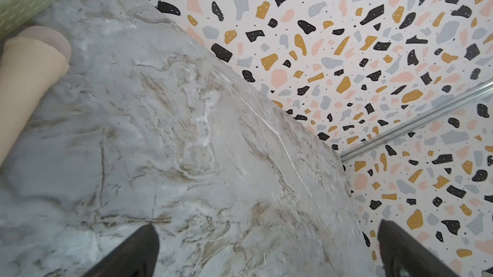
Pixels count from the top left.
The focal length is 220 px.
* **L/R offset from the fingertips to the smooth beige stick:** 224 mm to the left
* **the pale green perforated basket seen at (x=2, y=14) distance along gripper axis:** 153 mm
* **sideways offset of the pale green perforated basket from fingertips:** 231 mm to the left
* **Own-frame vertical TCP shift toward the pale green perforated basket:** Up
* **the smooth beige stick distance along gripper axis:** 152 mm
* **up-down alignment to the smooth beige stick, tool frame:** 28 mm up
